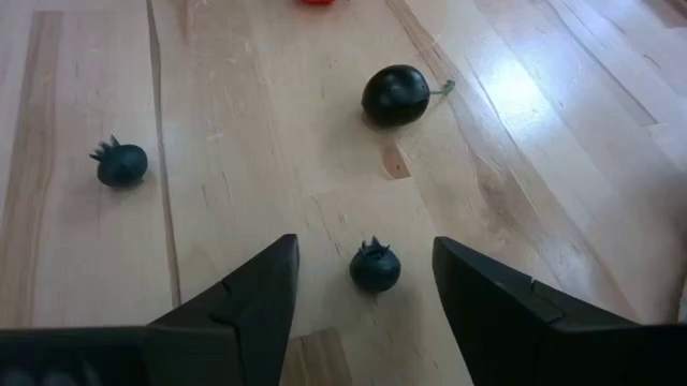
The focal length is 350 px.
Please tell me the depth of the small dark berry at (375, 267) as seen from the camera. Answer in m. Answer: About 0.105 meters.
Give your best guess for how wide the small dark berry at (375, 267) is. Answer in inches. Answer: Looks like 0.6 inches.
